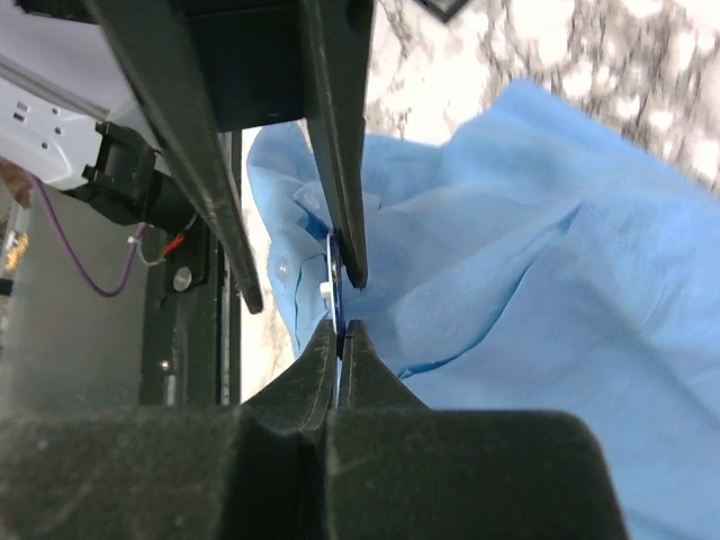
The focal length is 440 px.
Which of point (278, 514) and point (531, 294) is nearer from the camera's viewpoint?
point (278, 514)

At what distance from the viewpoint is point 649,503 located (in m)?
0.239

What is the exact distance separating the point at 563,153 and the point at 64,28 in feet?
2.261

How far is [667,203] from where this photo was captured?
9.98 inches

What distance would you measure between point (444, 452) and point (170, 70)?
4.68 inches

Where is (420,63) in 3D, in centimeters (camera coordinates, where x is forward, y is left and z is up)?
(43.1, -5.6, 20.5)

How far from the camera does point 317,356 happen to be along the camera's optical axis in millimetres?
109

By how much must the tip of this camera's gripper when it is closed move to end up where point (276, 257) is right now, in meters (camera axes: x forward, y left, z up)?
(0.046, 0.032, 0.026)

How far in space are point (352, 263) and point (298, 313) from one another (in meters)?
0.049

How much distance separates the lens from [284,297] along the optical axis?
0.619 ft

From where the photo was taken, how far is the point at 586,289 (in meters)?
0.259

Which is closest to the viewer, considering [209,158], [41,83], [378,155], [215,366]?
[209,158]

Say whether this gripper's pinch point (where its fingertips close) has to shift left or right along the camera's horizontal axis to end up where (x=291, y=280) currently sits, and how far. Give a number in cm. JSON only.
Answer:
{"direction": "left", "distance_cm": 2.4}

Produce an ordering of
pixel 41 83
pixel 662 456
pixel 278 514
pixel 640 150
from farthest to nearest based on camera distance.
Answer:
pixel 41 83 > pixel 640 150 > pixel 662 456 > pixel 278 514

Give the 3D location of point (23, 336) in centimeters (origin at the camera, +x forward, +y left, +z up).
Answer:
(70.7, 55.1, -10.5)

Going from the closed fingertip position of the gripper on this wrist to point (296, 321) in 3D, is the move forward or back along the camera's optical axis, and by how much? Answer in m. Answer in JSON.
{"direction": "forward", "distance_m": 0.034}

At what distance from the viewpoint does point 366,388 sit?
0.289ft

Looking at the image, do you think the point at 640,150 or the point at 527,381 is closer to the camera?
the point at 527,381

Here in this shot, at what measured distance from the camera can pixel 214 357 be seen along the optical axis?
1.542 ft

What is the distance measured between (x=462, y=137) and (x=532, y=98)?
0.195 ft

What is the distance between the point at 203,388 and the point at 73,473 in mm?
472

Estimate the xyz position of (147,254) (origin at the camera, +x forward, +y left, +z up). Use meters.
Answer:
(0.577, 0.283, 0.023)

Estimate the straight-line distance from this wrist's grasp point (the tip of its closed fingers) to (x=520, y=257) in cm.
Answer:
15.9

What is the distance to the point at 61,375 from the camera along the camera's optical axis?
2.021ft

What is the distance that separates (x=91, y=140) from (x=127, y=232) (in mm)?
226

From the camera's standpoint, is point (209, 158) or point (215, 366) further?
point (215, 366)

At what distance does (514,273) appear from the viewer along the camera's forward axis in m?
0.266
